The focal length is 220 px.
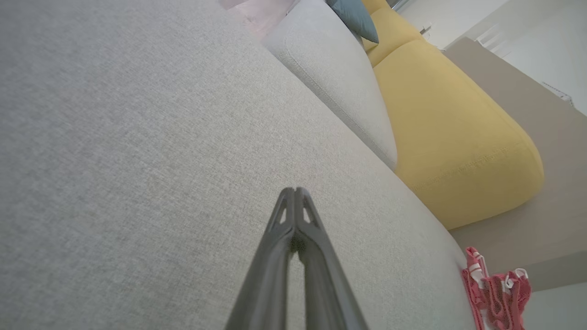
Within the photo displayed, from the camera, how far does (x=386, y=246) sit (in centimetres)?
30.7

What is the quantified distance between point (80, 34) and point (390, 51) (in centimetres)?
171.4

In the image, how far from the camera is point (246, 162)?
209mm

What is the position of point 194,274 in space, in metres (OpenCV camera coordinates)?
(-0.064, 0.064, 0.142)

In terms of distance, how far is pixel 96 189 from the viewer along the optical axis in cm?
12.6

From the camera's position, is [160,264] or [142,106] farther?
[142,106]

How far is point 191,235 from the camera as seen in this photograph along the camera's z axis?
5.93 inches

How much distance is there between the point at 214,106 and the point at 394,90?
1.16 metres

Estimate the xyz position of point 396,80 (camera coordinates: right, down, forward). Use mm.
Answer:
(548, -502, 1180)

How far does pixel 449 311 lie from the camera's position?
0.36m

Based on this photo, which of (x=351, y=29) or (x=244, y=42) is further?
(x=351, y=29)

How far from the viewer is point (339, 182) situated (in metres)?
0.30

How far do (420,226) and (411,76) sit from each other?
96.3 cm

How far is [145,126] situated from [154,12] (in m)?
0.16

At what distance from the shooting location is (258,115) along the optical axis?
25.3 centimetres

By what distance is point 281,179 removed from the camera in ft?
0.75

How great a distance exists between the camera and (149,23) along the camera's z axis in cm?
21.4

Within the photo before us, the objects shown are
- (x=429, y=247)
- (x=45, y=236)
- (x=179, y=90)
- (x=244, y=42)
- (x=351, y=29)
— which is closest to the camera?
(x=45, y=236)

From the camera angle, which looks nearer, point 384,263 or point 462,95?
point 384,263

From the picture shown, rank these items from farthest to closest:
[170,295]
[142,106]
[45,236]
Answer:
[142,106] → [170,295] → [45,236]

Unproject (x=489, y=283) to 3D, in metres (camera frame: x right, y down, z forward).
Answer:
(0.395, 0.220, 0.434)

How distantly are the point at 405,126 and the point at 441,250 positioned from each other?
1.943 ft

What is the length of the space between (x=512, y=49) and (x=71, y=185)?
227.9 centimetres
